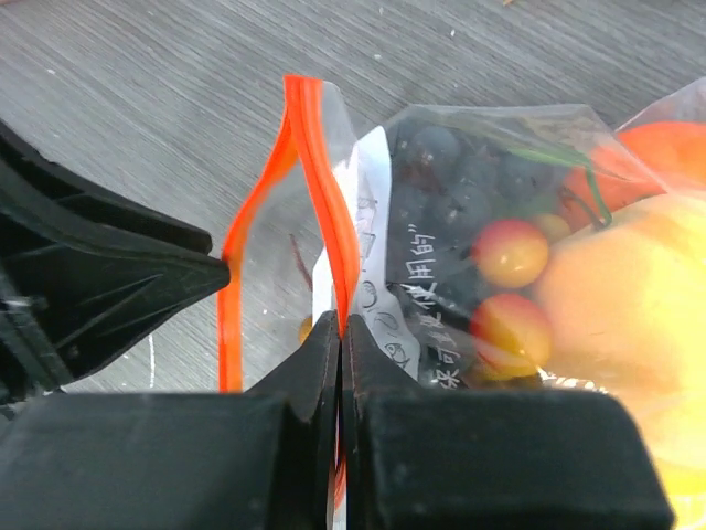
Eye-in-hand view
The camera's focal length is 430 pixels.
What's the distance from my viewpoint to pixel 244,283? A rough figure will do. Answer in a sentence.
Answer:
The depth is 29 centimeters.
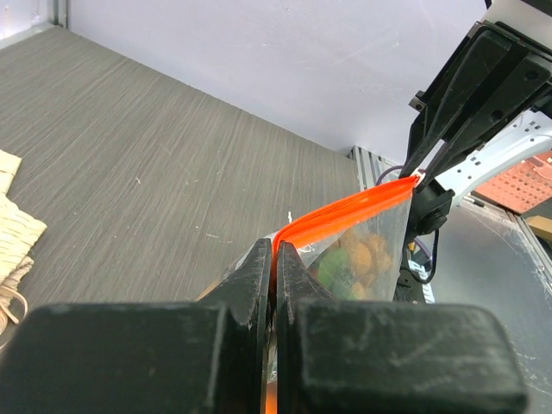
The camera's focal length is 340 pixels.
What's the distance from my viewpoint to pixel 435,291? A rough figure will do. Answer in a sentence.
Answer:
The depth is 61 centimeters.
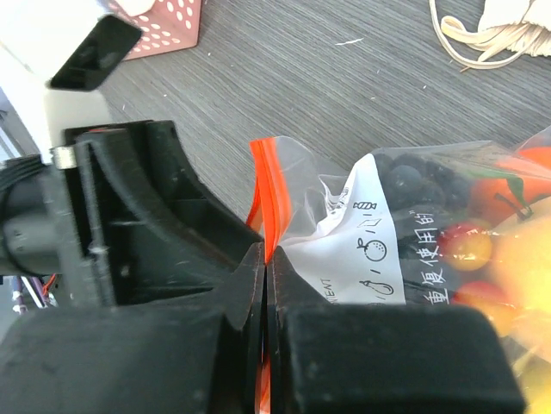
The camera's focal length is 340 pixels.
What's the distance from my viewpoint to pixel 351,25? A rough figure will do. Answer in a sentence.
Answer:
The depth is 31 centimeters.
